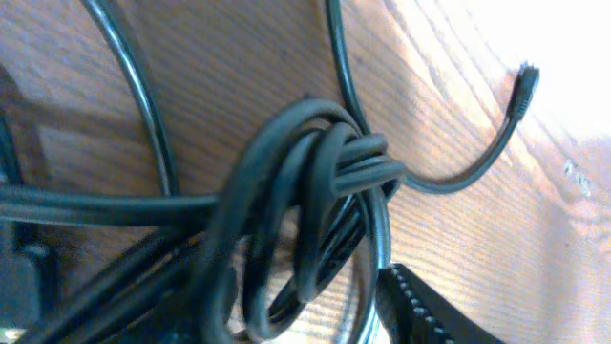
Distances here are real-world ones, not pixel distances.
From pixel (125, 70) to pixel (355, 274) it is 0.125 m.
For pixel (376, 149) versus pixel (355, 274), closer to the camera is pixel (376, 149).
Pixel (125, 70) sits 0.089 m from the camera.
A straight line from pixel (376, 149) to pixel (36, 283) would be 0.106 m long.
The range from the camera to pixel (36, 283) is 0.081 m.
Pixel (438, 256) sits 0.187 m from the camera.
